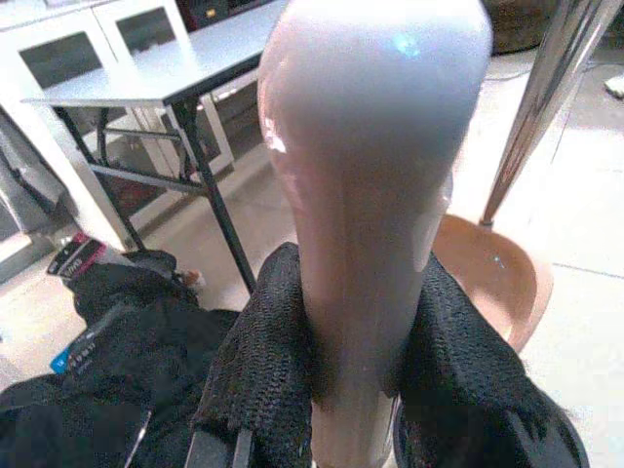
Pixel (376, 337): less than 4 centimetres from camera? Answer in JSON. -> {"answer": false}
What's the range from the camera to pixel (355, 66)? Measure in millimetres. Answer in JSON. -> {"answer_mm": 59}
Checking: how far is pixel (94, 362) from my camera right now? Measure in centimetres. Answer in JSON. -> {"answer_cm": 81.1}
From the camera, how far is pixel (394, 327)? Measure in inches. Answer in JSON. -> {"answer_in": 2.5}
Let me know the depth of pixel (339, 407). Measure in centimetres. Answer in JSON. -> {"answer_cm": 7.7}
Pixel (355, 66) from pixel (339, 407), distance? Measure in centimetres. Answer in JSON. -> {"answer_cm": 6.1}
